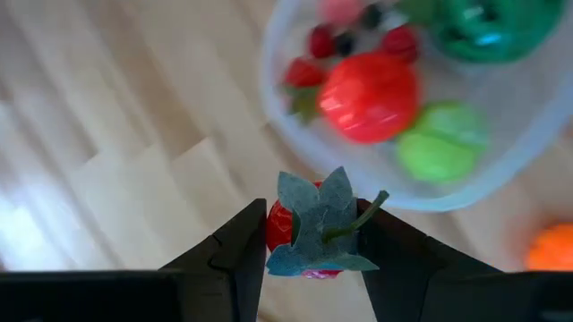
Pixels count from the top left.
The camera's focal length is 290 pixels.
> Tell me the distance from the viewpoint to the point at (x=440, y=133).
Looks like 16.9 cm.
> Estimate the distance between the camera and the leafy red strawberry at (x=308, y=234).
That's 8.2 cm.
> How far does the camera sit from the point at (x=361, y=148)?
22.3 cm.
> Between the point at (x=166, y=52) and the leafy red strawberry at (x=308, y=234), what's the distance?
It's about 22.5 cm.
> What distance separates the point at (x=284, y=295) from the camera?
Somewhere near 24.2 cm.
